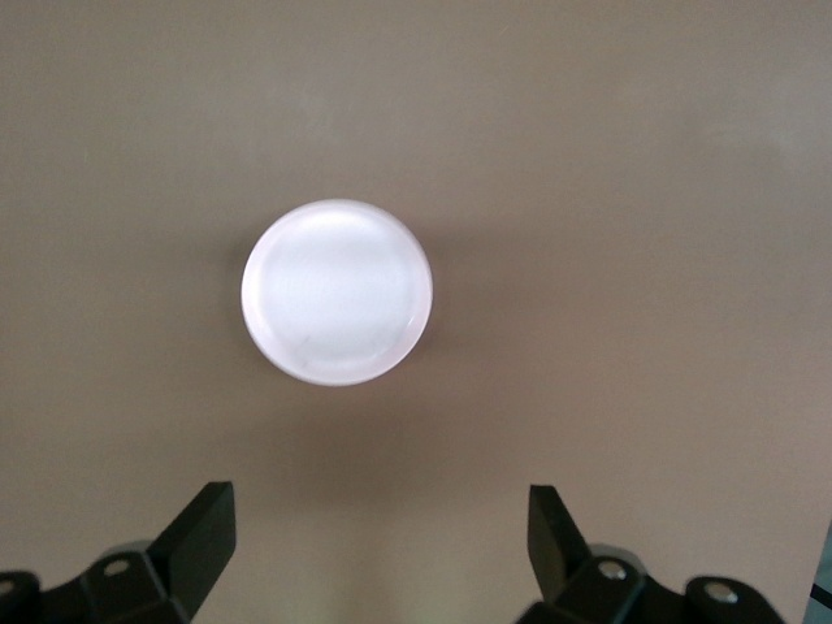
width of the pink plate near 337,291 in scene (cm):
18.5
